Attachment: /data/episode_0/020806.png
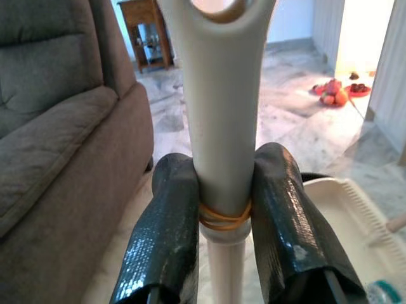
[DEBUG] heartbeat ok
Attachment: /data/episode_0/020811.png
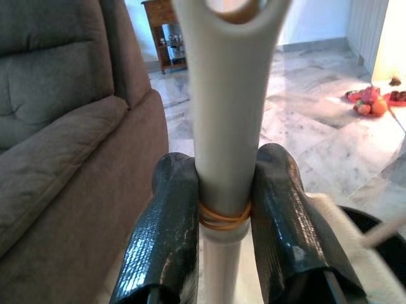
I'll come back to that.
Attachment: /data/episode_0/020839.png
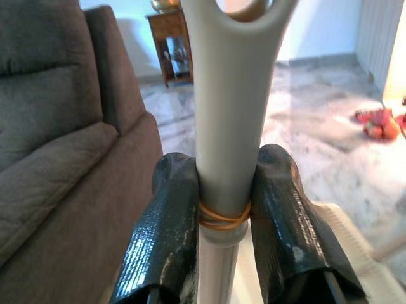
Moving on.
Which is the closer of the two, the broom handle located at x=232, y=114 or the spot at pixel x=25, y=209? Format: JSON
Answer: {"estimate": "broom handle located at x=232, y=114"}
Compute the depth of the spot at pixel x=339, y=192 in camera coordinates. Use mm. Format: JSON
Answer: {"estimate_mm": 1122}
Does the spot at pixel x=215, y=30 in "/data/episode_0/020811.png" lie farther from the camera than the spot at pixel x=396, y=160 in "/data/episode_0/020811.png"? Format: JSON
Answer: {"estimate": false}
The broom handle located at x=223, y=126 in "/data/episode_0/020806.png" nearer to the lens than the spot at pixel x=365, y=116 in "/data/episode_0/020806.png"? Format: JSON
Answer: {"estimate": true}
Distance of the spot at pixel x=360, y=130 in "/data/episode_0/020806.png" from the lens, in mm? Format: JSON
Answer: {"estimate_mm": 1404}
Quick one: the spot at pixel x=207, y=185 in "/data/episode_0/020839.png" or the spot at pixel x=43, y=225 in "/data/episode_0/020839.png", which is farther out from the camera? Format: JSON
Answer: {"estimate": "spot at pixel x=43, y=225 in \"/data/episode_0/020839.png\""}
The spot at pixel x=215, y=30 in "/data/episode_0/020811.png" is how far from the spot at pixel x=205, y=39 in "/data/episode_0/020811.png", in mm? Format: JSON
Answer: {"estimate_mm": 3}
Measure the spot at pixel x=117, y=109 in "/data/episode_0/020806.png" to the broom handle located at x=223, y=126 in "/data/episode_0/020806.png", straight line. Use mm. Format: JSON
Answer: {"estimate_mm": 980}
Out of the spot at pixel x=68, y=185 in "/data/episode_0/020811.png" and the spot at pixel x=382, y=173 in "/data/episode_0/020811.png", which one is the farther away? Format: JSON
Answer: {"estimate": "spot at pixel x=382, y=173 in \"/data/episode_0/020811.png\""}
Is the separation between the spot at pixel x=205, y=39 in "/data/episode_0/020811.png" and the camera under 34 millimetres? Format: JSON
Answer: {"estimate": false}
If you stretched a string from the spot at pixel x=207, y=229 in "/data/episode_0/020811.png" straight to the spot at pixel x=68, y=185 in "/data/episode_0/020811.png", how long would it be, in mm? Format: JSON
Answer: {"estimate_mm": 643}
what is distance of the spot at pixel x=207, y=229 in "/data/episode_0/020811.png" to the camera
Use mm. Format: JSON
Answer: {"estimate_mm": 95}
